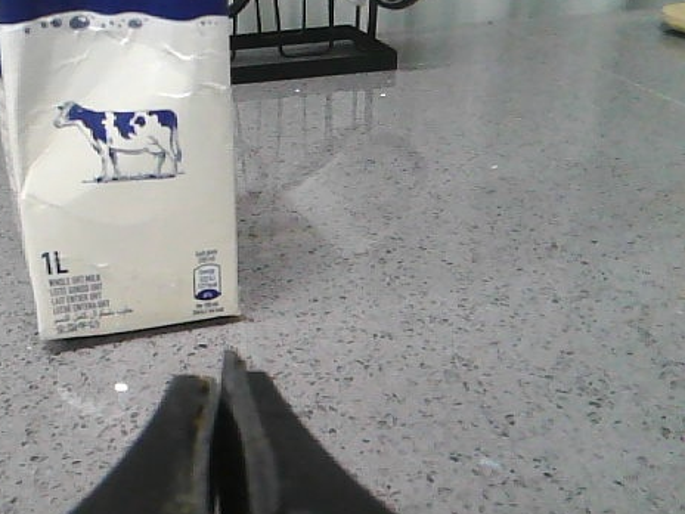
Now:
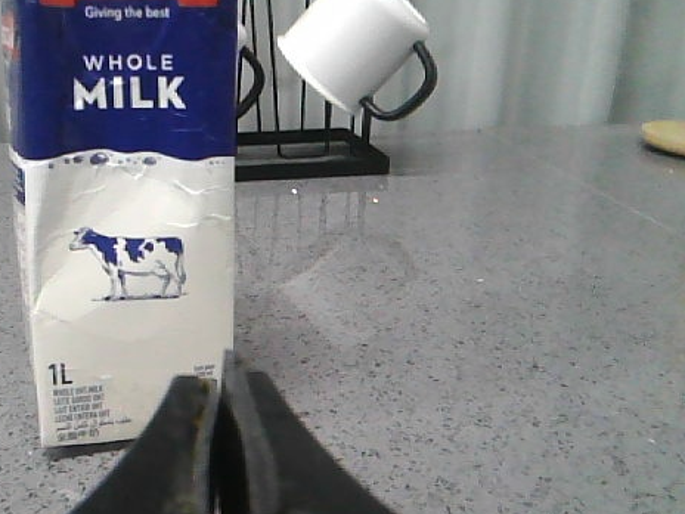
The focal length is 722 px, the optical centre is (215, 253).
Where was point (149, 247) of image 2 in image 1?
[141, 121]
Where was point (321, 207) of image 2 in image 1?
[326, 104]
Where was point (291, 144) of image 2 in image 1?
[293, 44]
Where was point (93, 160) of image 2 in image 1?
[73, 24]
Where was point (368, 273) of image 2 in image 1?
[377, 165]
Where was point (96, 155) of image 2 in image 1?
[76, 18]
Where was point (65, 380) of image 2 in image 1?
[60, 269]
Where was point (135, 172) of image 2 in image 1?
[120, 36]
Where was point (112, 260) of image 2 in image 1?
[102, 137]
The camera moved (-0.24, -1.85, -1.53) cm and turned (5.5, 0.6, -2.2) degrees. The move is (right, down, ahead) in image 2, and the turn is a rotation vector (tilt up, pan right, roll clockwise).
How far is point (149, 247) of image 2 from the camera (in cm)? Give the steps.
Same point in image 1: (141, 121)
Lens distortion: small
With the camera's turn undone = (141, 121) rotated by (-5.5, -0.6, 2.2) degrees = (138, 189)
Disparity in y = 189 − 247 = -58 px
Pixels from centre = 189 − 253 = -64 px
Depth = (focal length × move down − pixels from centre × move ahead) / disparity = (722 × (-1.85) − (-64) × (-1.53)) / (-58) = (-1335.7 − 97.92) / (-58) = -1433.62 / (-58) = 24.7 cm
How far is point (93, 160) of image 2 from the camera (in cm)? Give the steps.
Same point in image 1: (73, 24)
Lens distortion: small
With the camera's turn undone = (73, 24) rotated by (-5.5, -0.6, 2.2) degrees = (76, 93)
Disparity in y = 93 − 160 = -67 px
Pixels from centre = 93 − 253 = -160 px
Depth = (focal length × move down − pixels from centre × move ahead) / disparity = (722 × (-1.85) − (-160) × (-1.53)) / (-67) = (-1335.7 − 244.8) / (-67) = -1580.5 / (-67) = 23.6 cm
